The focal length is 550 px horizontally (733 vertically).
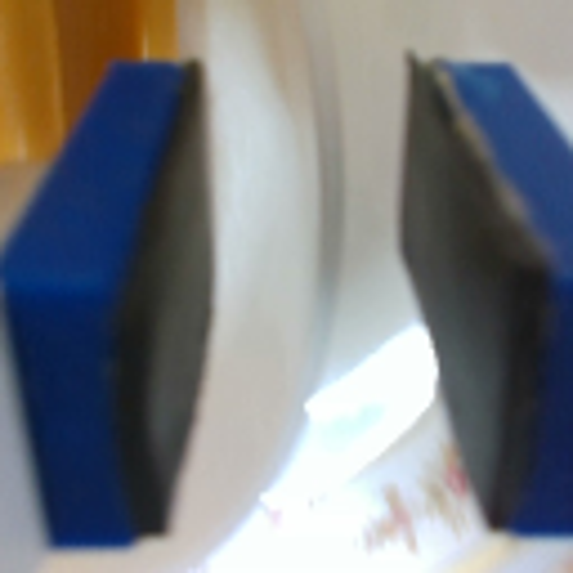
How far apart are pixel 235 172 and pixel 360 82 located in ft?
0.102

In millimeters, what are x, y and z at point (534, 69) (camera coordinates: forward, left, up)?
(111, -49, 32)

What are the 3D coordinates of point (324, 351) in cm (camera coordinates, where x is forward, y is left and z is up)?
(14.1, -1.0, -1.3)

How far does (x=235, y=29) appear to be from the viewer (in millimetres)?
114

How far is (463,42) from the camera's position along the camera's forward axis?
110 mm

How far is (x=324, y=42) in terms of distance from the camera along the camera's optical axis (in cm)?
11.3

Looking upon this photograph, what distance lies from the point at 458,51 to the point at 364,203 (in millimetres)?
30

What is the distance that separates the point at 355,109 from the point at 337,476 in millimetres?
77

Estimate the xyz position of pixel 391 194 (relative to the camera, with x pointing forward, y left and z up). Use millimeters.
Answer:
(124, -23, 15)

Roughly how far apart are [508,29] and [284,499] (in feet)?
0.349

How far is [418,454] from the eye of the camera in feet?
0.483

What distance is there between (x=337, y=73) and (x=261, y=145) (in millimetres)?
20

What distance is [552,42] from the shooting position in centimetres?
10.9

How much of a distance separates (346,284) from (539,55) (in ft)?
0.177

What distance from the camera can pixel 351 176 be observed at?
12.3 centimetres

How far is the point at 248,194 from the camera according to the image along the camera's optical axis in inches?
4.95

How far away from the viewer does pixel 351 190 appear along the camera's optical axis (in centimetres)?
12.4

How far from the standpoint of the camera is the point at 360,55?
11.3 centimetres
